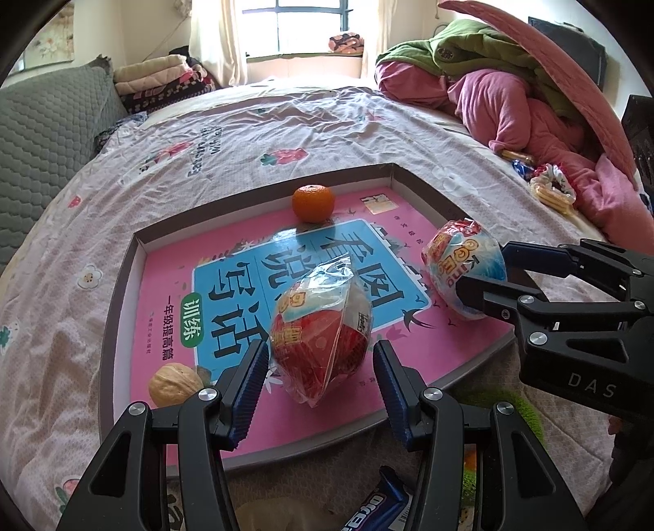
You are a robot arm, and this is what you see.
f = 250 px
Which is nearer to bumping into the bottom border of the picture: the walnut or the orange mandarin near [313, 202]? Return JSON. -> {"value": "the walnut"}
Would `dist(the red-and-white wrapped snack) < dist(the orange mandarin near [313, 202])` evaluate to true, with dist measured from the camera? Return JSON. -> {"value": "yes"}
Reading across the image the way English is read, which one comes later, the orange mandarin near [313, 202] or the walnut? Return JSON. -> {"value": "the orange mandarin"}
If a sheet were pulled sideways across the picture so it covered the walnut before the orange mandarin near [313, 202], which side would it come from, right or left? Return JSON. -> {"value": "left"}
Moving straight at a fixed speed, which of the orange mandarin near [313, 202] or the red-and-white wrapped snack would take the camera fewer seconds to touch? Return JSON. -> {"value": "the red-and-white wrapped snack"}
